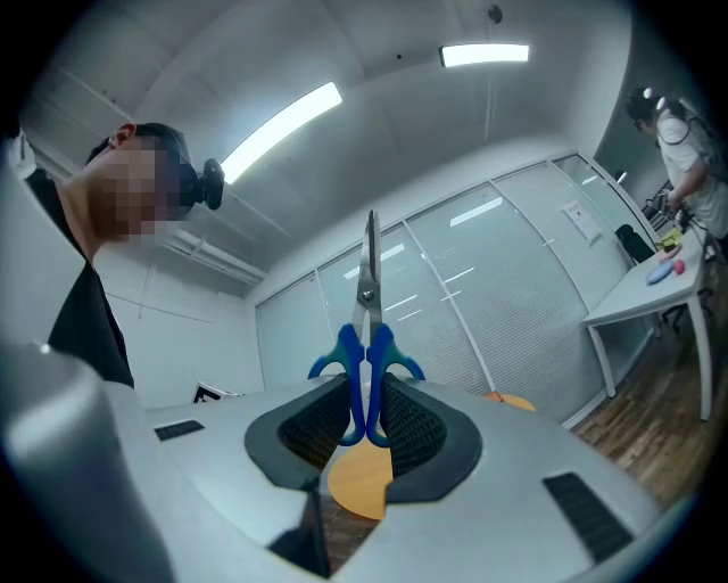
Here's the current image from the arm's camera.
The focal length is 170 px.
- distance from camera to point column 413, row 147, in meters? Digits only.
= 1.978
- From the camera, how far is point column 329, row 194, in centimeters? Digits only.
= 221.1
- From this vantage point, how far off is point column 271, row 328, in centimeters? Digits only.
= 187.0
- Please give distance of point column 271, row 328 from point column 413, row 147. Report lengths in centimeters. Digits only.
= 306.1
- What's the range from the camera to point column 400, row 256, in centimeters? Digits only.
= 157.1
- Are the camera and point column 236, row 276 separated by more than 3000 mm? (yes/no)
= No.
